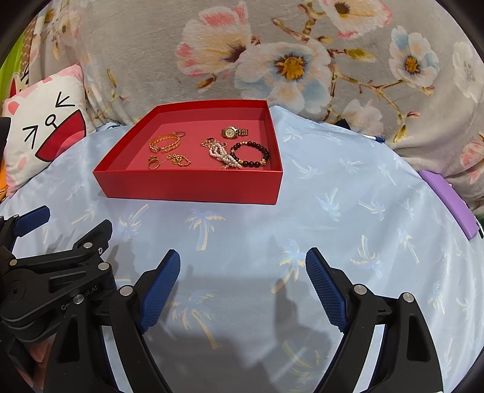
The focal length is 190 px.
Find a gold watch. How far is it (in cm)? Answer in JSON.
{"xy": [233, 132], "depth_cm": 31.5}
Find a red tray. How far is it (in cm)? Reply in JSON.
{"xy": [188, 184], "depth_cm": 19.8}
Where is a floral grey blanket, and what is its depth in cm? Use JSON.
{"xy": [363, 75], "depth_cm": 28.3}
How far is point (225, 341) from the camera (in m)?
0.108
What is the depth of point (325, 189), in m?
0.239
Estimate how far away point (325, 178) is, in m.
0.256
